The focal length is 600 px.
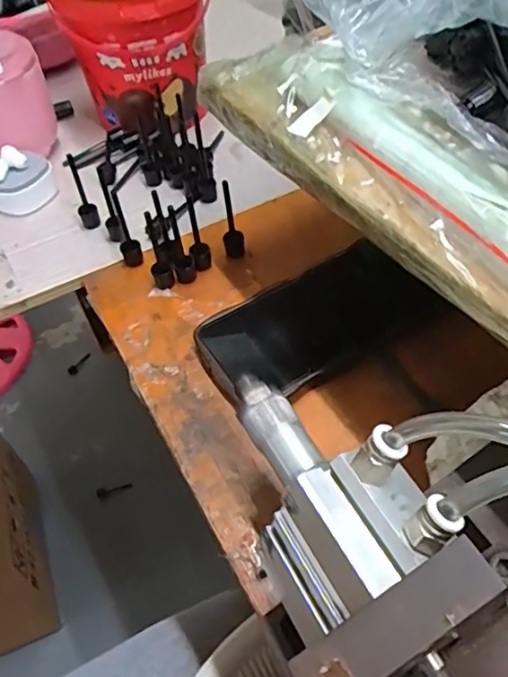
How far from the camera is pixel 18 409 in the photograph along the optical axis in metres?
1.239

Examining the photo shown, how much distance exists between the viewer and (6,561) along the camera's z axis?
810mm

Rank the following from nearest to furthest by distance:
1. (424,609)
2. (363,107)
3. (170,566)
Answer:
1. (424,609)
2. (363,107)
3. (170,566)

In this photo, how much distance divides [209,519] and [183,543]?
778mm

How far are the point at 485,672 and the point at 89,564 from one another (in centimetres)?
95.3

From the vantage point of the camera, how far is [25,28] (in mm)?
591

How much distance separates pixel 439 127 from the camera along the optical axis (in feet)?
0.914

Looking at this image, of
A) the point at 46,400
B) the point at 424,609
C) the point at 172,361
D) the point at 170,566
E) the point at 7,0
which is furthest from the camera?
the point at 46,400

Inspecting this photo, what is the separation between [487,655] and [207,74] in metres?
0.325

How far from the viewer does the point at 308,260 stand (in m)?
0.428

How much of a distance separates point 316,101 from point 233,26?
0.583 meters

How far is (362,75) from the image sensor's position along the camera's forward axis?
285 millimetres

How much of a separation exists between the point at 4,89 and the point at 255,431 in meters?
0.385

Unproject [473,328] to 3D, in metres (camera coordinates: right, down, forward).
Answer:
(0.140, -0.007, 0.379)

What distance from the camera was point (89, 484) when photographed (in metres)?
1.138

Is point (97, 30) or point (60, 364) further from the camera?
point (60, 364)

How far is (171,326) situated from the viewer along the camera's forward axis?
405 millimetres

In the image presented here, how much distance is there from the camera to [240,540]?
0.308 meters

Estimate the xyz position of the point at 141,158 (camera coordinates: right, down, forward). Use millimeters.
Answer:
(-98, -156, 519)

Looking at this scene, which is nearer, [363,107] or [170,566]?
[363,107]

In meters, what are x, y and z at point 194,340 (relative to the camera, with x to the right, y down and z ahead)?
(-0.038, 0.001, 0.387)

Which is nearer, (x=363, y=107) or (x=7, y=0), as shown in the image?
(x=363, y=107)

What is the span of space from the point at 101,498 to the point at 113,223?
0.784 metres
